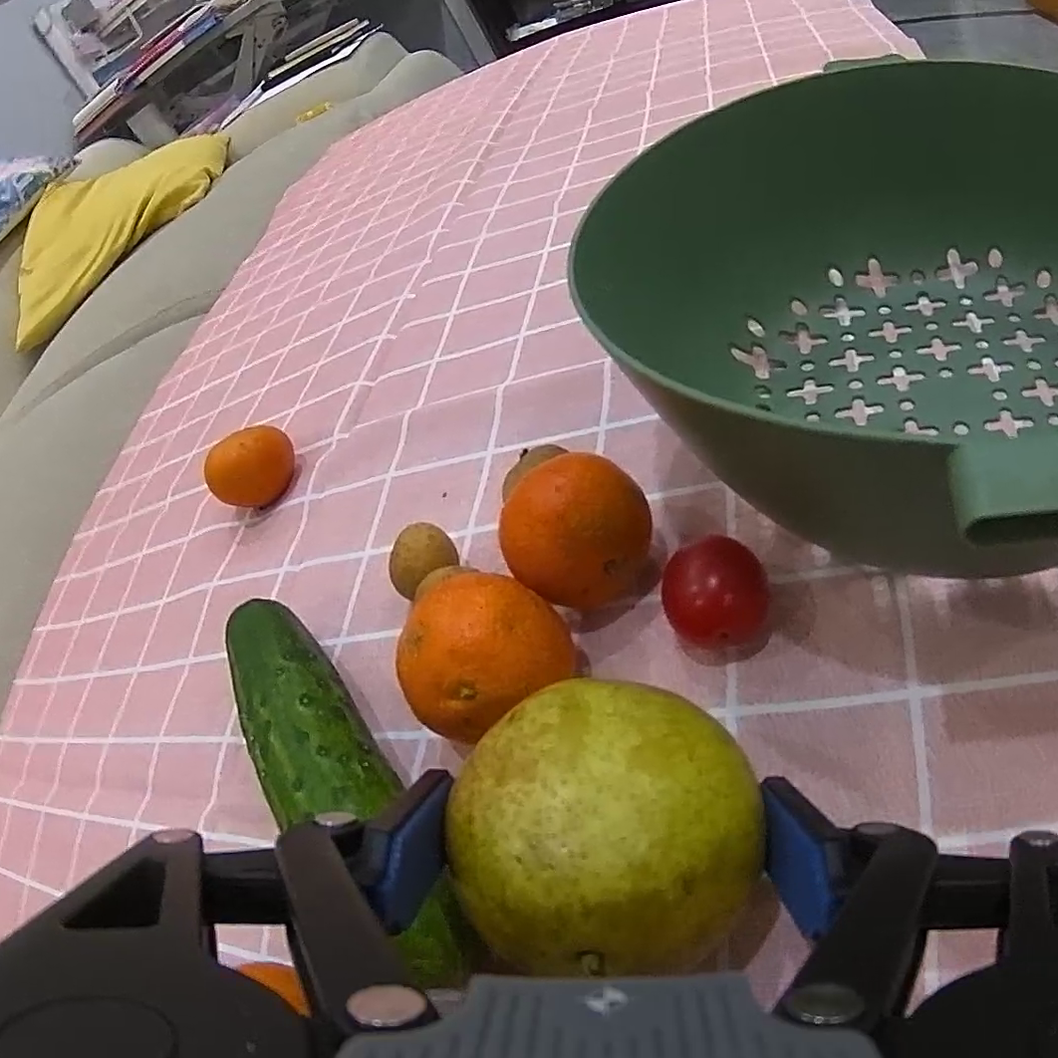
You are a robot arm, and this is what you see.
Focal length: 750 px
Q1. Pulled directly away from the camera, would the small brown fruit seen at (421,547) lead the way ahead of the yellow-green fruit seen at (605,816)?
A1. yes

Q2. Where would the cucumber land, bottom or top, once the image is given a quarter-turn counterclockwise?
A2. bottom

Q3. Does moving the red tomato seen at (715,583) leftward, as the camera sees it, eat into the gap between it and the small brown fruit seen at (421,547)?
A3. yes

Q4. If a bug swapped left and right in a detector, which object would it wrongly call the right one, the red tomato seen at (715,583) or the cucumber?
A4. the cucumber

